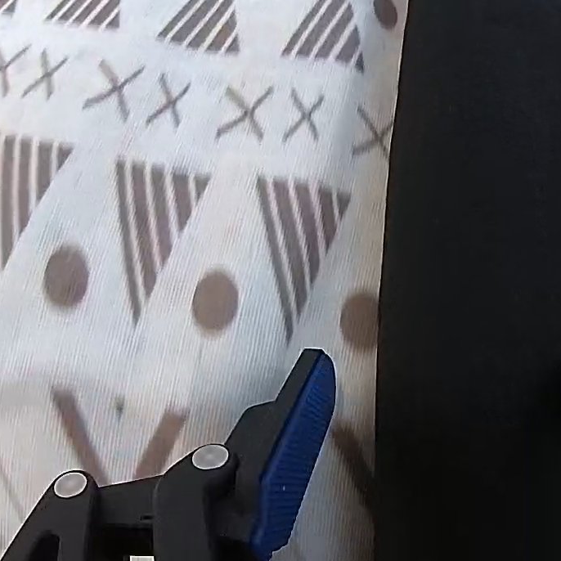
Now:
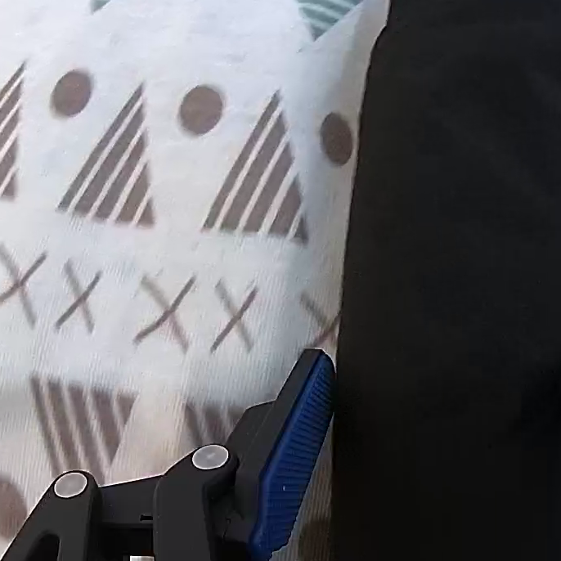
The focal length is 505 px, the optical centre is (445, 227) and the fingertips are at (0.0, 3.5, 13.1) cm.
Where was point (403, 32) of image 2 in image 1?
out of view
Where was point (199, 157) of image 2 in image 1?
[278, 9]
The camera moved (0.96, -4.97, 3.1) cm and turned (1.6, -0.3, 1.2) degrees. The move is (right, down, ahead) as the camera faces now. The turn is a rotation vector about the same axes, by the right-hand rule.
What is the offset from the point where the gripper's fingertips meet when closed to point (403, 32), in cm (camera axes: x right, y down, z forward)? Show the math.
In image 1: out of view, so can't triangulate
Depth by eye ≈ 15.1 cm
Right of the camera ≈ -1.3 cm
Down from the camera ≈ -6.2 cm
Offset = (right, down, depth) - fingertips = (-1.3, -6.2, 15.1) - (0.0, 3.5, 13.1) = (-1.3, -9.7, 2.0) cm
Would closing now pinch that exact spot? no
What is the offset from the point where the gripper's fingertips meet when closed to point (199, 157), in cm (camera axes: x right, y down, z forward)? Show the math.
In image 1: (278, 9)
Lens distortion: too large to triangulate
Depth by eye ≈ 12.6 cm
Right of the camera ≈ -6.7 cm
Down from the camera ≈ -1.9 cm
Offset = (right, down, depth) - fingertips = (-6.7, -1.9, 12.6) - (0.0, 3.5, 13.1) = (-6.7, -5.4, -0.5) cm
Would closing now pinch that exact spot? no
